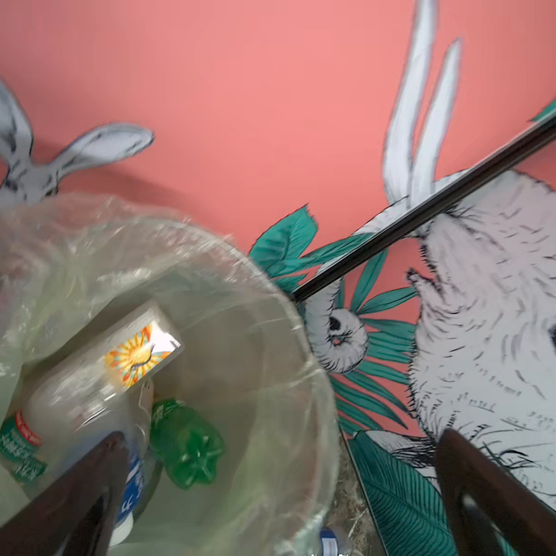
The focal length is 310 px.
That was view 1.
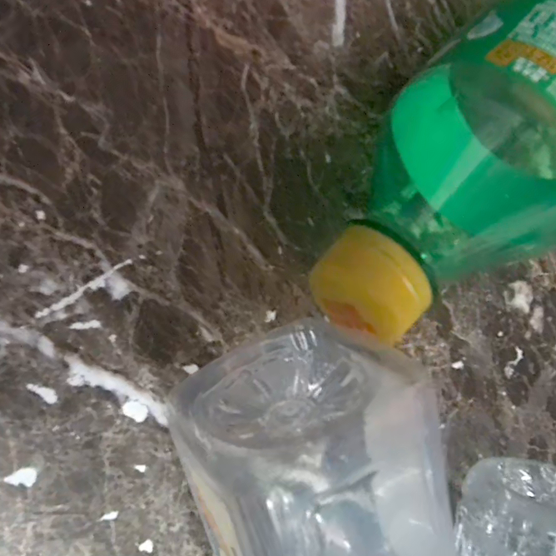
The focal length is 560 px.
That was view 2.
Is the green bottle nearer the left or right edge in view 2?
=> right
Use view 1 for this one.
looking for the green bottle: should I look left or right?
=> left
